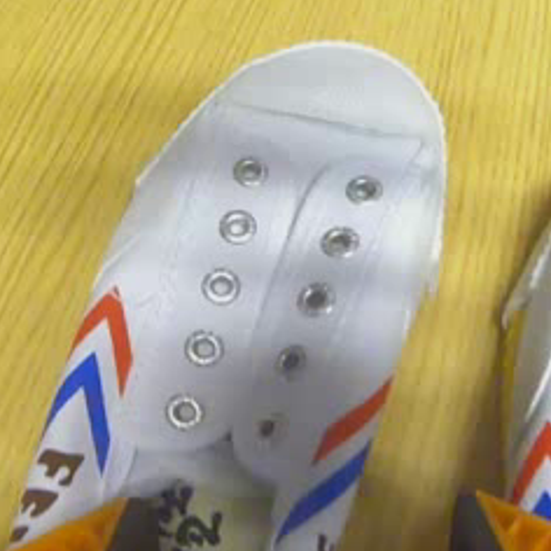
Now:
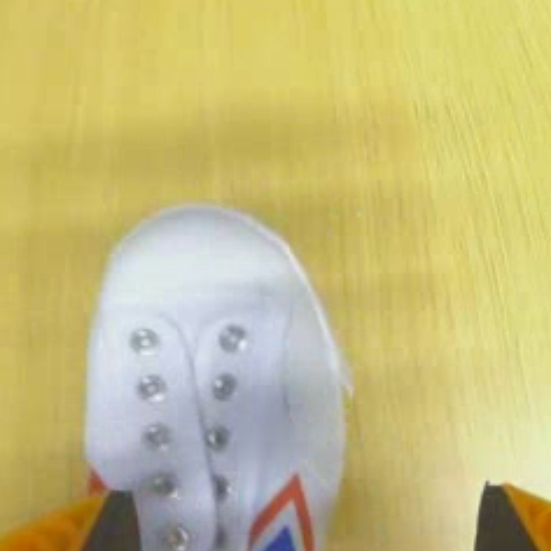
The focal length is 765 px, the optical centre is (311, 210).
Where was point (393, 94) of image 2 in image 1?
out of view
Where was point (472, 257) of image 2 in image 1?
out of view
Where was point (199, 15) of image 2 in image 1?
out of view
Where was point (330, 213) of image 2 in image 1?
out of view
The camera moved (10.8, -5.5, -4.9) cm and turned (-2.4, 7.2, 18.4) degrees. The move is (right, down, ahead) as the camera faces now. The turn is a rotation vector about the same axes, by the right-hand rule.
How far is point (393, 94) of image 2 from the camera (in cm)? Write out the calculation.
Match in image 1: out of view, so can't triangulate
Depth ≈ 32.9 cm
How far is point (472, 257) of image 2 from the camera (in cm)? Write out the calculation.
Match in image 1: out of view, so can't triangulate
Depth ≈ 29.2 cm
